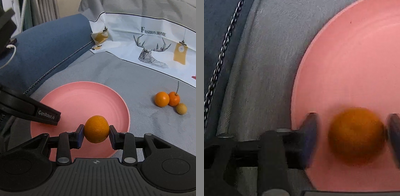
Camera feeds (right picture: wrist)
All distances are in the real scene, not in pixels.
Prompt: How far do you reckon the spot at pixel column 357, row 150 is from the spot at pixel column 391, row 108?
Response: 48mm

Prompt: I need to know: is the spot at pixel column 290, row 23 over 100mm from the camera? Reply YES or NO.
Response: YES

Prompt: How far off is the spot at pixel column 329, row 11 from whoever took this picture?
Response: 210mm

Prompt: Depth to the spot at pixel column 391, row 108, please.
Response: 188mm

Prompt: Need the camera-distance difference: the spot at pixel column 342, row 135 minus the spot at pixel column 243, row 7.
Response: -43mm

